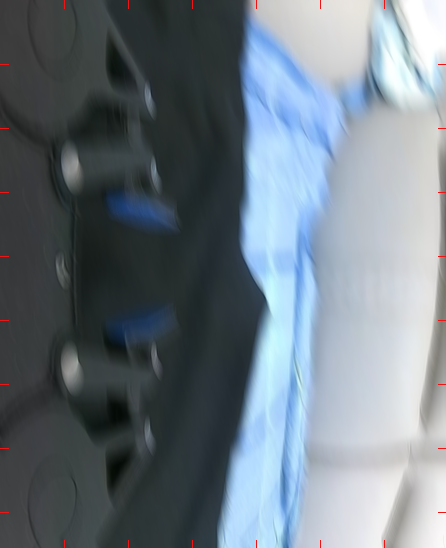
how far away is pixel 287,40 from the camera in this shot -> Roughly 0.347 meters
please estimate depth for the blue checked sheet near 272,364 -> Roughly 0.418 meters
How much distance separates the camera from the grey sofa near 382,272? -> Roughly 0.497 meters
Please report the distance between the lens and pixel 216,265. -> Roughly 0.275 meters
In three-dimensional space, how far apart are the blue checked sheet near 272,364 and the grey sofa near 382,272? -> Roughly 0.237 meters
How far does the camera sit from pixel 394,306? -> Roughly 0.493 meters
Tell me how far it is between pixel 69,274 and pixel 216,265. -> Roughly 0.213 meters
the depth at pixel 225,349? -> Roughly 0.300 meters
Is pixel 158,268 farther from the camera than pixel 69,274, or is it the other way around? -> Pixel 158,268
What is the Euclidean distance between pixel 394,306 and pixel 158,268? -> Roughly 0.410 meters
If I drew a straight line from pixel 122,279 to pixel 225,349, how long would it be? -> Roughly 0.122 meters
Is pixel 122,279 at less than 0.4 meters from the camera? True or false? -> True
